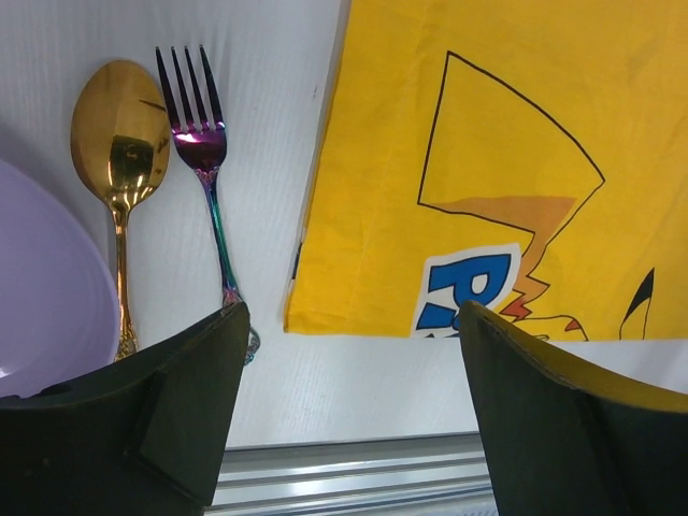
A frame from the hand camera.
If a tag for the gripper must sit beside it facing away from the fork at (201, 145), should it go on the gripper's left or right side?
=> right
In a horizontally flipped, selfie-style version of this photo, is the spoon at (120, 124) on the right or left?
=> right
